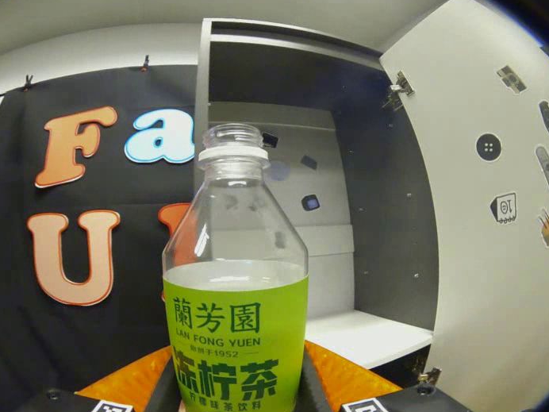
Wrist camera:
lens-to-grey cabinet located at (366, 336) distance: 0.377 m
camera range to the spot at pixel (89, 211): 0.587 m
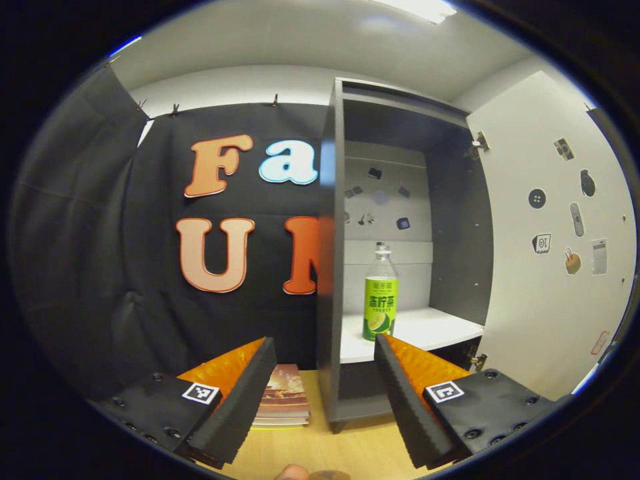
lens-to-shelf located at (432, 330) distance: 0.405 m
camera range to the spot at pixel (265, 151): 0.812 m
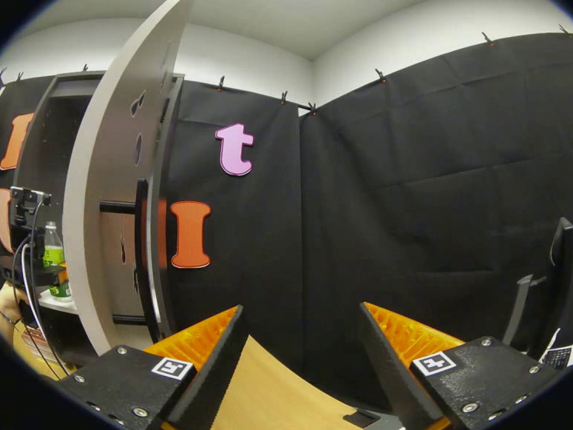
lens-to-spot at pixel (293, 51) distance: 2.026 m
camera range to the spot at pixel (242, 77): 1.748 m
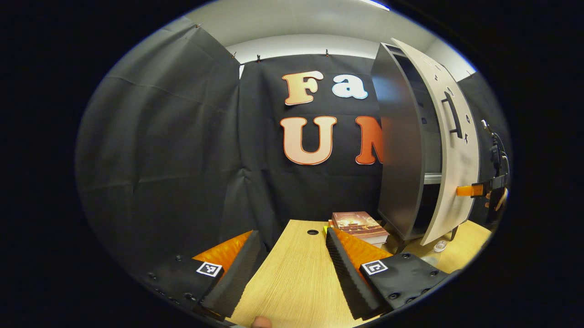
lens-to-grey cabinet located at (401, 150) distance: 0.416 m
camera range to the spot at pixel (328, 156): 0.797 m
